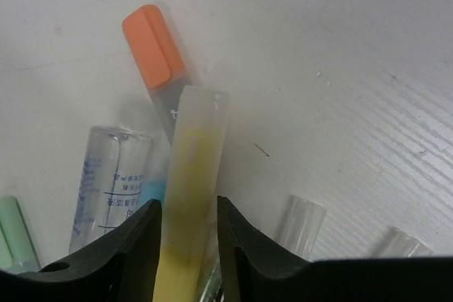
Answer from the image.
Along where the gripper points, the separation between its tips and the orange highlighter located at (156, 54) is 66 millimeters.
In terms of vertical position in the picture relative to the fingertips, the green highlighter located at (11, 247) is further down.
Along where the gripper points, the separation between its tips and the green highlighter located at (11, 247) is 13 millimeters.
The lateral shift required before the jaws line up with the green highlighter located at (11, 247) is 120 millimeters to the left.
